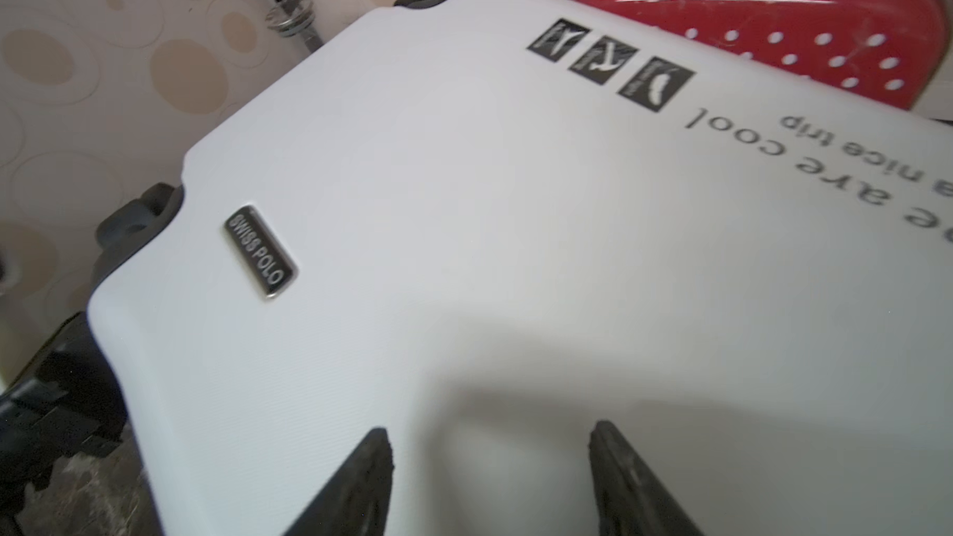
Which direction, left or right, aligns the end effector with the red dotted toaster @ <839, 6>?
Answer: Right.
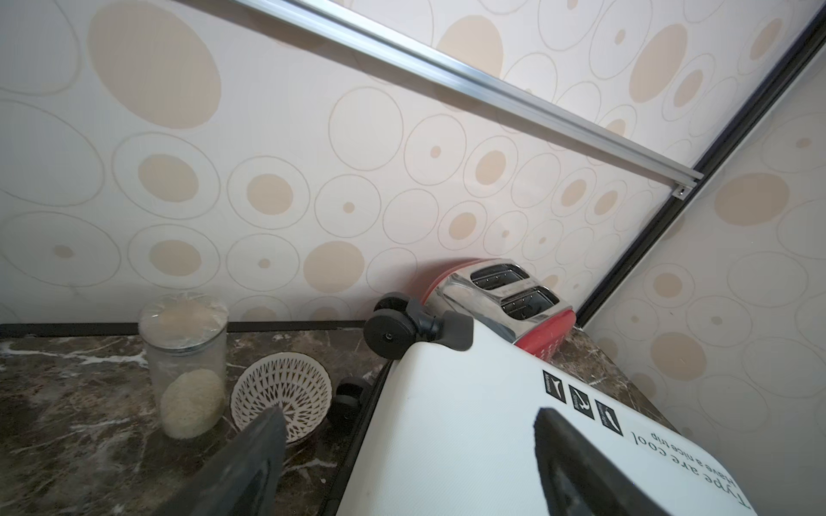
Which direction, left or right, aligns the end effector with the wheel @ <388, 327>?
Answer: Left.
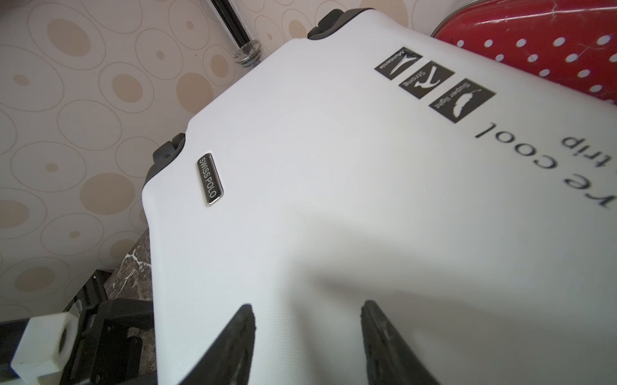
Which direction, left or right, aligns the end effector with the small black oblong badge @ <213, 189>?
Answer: Left.
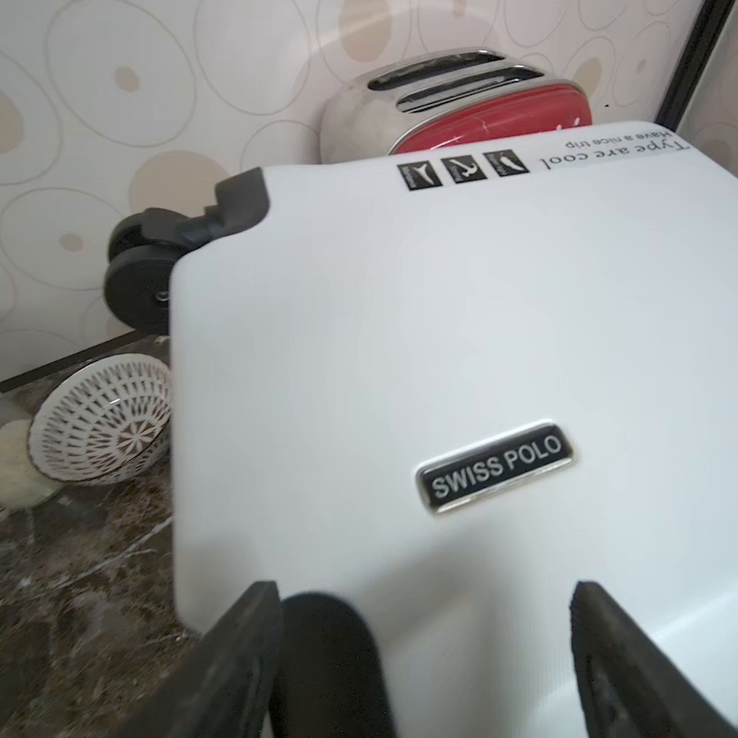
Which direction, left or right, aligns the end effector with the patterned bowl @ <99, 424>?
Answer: Left.
